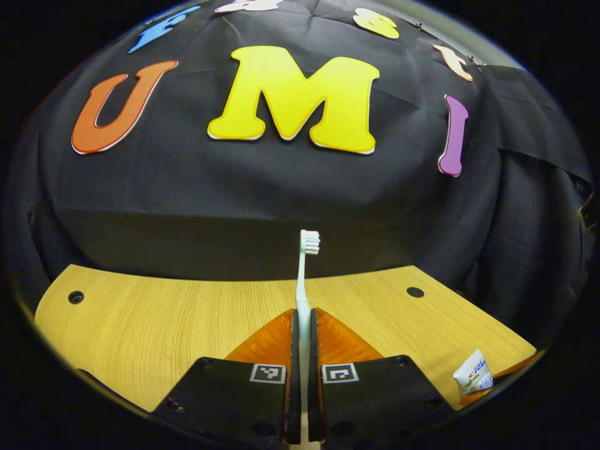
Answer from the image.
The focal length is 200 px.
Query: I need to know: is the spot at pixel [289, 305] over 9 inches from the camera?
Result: yes
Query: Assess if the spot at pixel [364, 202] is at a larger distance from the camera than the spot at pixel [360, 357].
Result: yes
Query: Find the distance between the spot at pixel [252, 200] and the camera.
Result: 15.1 inches
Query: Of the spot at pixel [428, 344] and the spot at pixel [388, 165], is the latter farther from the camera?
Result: yes
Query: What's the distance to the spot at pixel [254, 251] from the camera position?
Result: 16.9 inches
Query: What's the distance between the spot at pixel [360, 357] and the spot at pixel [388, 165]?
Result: 18.7 inches
